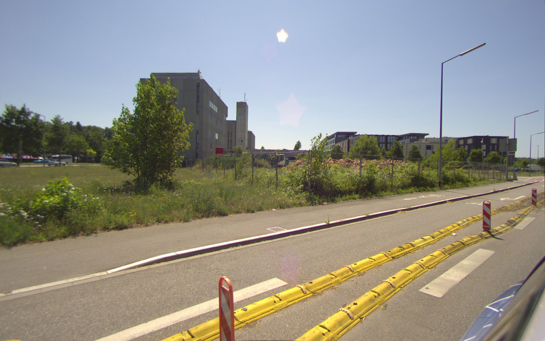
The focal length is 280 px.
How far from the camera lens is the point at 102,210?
678 centimetres

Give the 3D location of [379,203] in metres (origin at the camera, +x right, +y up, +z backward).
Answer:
(4.41, -1.37, -11.17)

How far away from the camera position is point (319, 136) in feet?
40.6

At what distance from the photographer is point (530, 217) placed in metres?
8.82

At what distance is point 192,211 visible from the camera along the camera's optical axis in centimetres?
755

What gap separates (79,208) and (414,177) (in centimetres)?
1725

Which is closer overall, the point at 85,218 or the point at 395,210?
the point at 85,218

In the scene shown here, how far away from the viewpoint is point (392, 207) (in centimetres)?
1032

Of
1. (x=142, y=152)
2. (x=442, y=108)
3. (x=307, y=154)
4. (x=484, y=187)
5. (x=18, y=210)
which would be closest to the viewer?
(x=18, y=210)

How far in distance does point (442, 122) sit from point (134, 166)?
19.2 meters

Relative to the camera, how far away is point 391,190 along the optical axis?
1506cm

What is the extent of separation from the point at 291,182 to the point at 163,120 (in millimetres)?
7059

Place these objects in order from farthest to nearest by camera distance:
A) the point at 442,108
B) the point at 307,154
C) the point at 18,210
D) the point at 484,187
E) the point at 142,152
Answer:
the point at 484,187 > the point at 442,108 > the point at 142,152 > the point at 307,154 > the point at 18,210

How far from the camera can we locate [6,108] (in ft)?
157

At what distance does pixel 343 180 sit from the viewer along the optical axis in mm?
13126

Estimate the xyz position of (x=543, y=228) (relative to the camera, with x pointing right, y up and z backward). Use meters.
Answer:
(6.97, -1.50, -7.16)

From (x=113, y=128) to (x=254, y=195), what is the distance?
8.13 m

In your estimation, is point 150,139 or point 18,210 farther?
point 150,139

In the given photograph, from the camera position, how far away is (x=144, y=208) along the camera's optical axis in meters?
7.41

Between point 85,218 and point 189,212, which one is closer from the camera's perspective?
point 85,218

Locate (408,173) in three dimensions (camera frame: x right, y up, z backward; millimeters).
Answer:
(8775, -367, -17761)

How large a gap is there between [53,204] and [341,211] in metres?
7.46

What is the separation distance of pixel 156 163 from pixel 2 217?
344 inches
